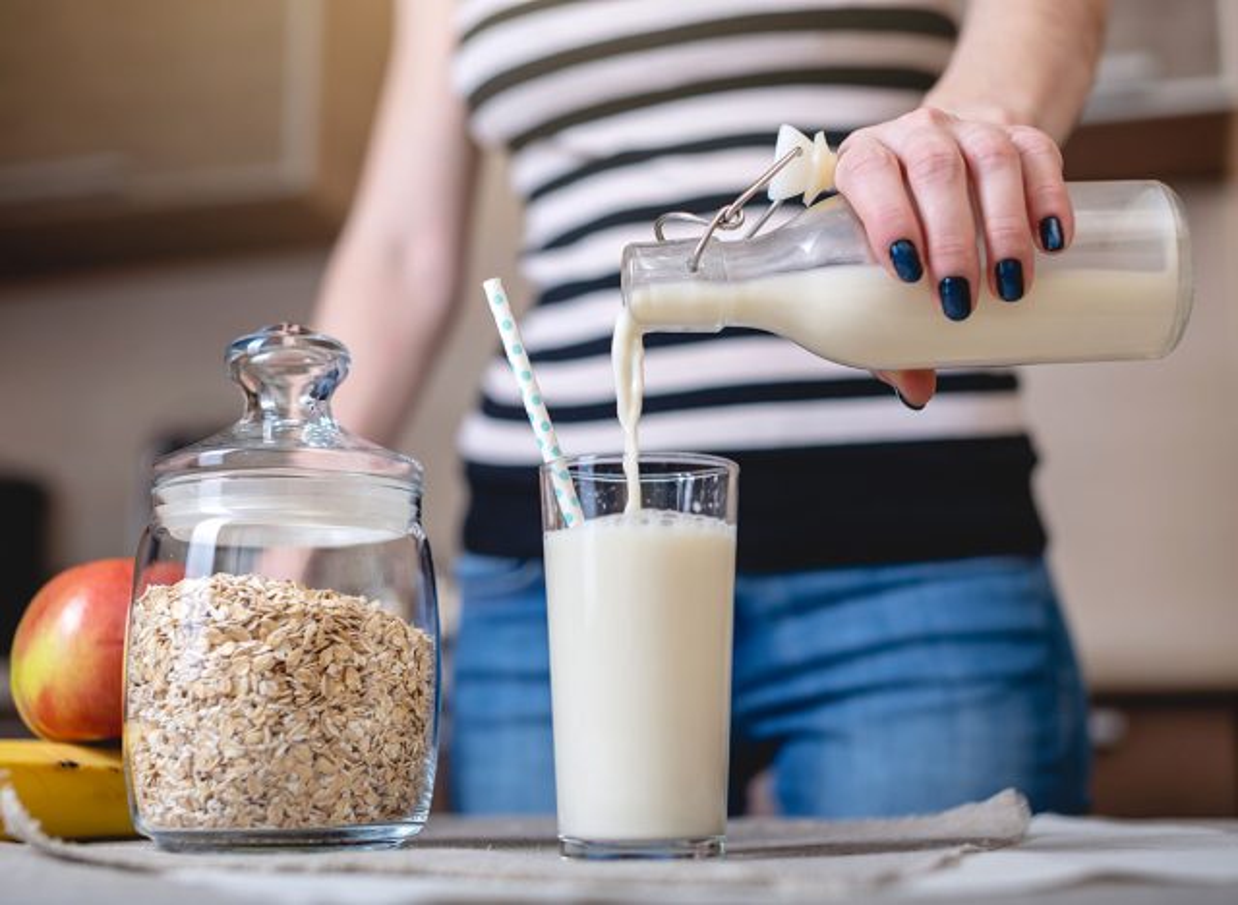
- Would you say the blue and white straw at (532, 403) sits under 60 cm away from the camera? Yes or no?
- no
- Give an estimate of the distance between the jar lid at (287, 414) and the blue and white straw at (532, 403).
- The Euclidean distance from the jar lid at (287, 414) to the blue and white straw at (532, 403) measures 8.9 cm.
- distance camera the glass jar at (283, 627)
- Relative to the camera, the glass jar at (283, 627) sits at a depth of 75.3 cm.
- what is distance of the glass bottle at (902, 318) to the camera
- The glass bottle at (902, 318) is at a depth of 77.1 cm.
- Need depth of the glass of milk at (643, 654) from the camera.
- The glass of milk at (643, 654) lies at roughly 76.4 cm from the camera.
- Which is closest to the camera between pixel (478, 745) and the jar lid at (287, 414)?
- Between pixel (478, 745) and the jar lid at (287, 414), the lens is nearest to the jar lid at (287, 414).
- The red apple at (74, 654) is how far from the glass bottle at (902, 318)?
- The distance of the glass bottle at (902, 318) from the red apple at (74, 654) is about 32.9 cm.
- Estimate how far from the lens pixel (1039, 660) is.
- The camera is separated from pixel (1039, 660) by 101.1 cm.
